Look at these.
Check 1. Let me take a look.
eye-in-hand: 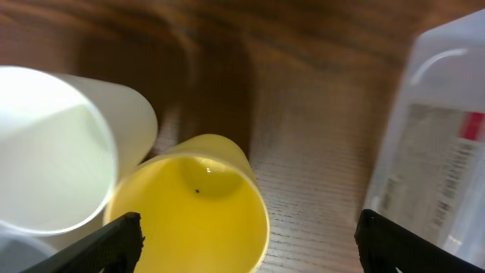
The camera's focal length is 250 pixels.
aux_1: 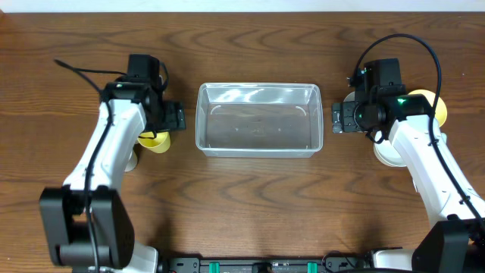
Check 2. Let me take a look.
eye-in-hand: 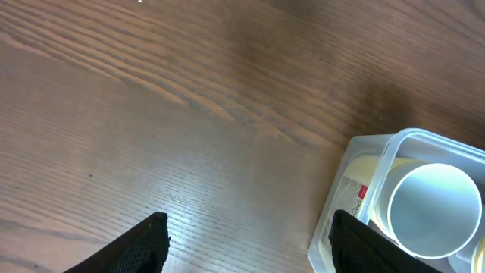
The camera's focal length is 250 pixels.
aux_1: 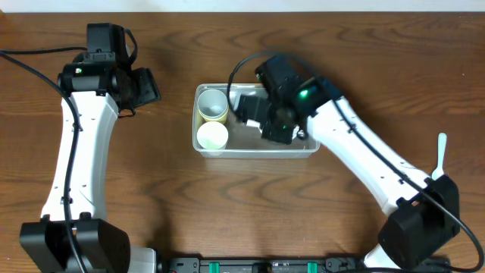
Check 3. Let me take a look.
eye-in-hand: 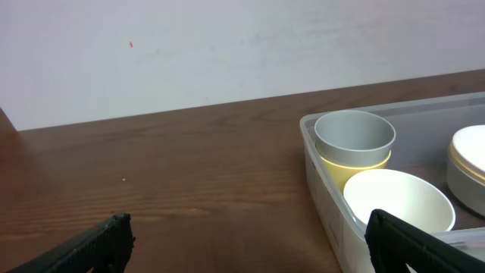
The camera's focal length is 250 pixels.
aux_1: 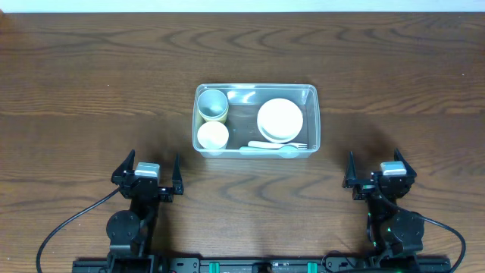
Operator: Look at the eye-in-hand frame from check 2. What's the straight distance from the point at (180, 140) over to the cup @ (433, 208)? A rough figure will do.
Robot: distance from the point at (180, 140) to the cup @ (433, 208) is roughly 26 centimetres
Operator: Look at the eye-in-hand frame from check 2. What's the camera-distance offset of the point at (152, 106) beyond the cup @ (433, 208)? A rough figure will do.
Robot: Relative to the cup @ (433, 208), the point at (152, 106) is further back by 6 centimetres.
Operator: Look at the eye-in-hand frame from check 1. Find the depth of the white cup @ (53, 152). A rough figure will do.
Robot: Seen from the camera, the white cup @ (53, 152) lies at a depth of 15 centimetres.
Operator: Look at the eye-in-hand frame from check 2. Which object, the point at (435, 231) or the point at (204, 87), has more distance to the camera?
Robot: Depth comparison of the point at (435, 231) and the point at (204, 87): the farther is the point at (204, 87).
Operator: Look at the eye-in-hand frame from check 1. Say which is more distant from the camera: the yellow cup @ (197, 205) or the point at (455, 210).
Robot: Comparing the point at (455, 210) and the yellow cup @ (197, 205), the more distant object is the yellow cup @ (197, 205).
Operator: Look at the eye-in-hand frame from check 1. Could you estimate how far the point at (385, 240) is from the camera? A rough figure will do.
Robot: In camera coordinates, the point at (385, 240) has a depth of 8 centimetres.
